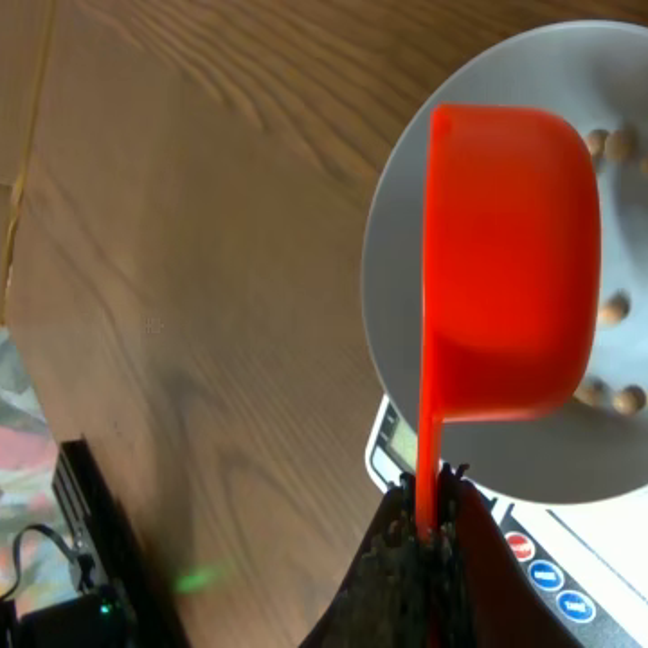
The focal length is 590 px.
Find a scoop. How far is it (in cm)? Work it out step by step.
Pixel: (513, 197)
Endpoints: (424, 321), (593, 326)
Apparent size = √((593 - 424)² + (326 - 321)²) = 169 px
Actual size ≈ 2.8 cm
Distance from the camera = focal length × actual size / apparent size = 590 × 2.8 / 169 = 9.8 cm
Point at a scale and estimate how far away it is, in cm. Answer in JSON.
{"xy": [641, 560], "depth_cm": 18.8}
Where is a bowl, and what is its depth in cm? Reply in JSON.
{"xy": [605, 72], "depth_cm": 14.6}
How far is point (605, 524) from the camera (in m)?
0.20
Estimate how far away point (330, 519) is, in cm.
32.9
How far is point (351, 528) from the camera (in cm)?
31.7
